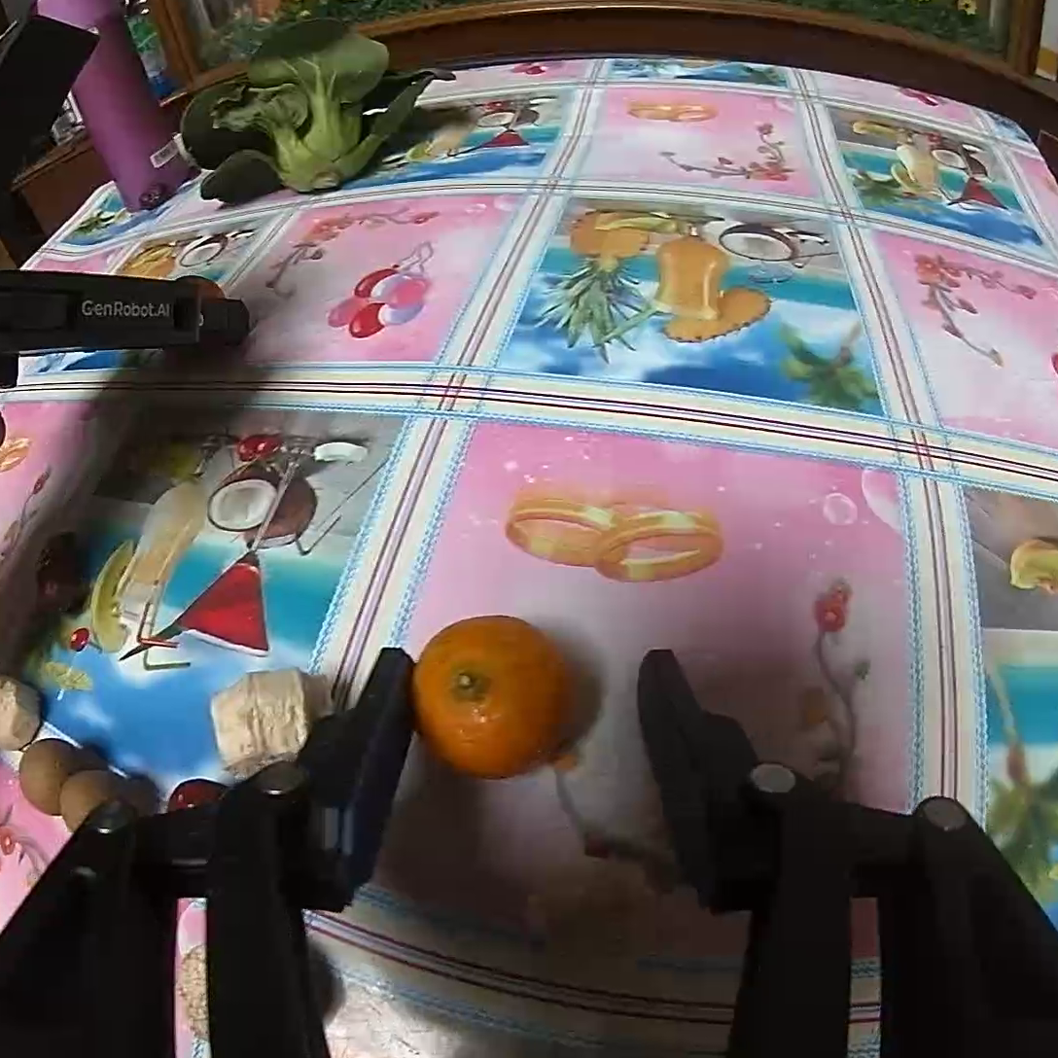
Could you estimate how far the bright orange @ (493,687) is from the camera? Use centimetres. Around 10.0 cm
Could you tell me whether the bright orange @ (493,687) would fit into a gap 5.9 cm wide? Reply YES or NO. YES
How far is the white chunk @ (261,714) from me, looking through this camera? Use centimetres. Around 10.6 cm
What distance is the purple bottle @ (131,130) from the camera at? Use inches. Around 12.4 in
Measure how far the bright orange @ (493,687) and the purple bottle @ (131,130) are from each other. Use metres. Around 0.487 m
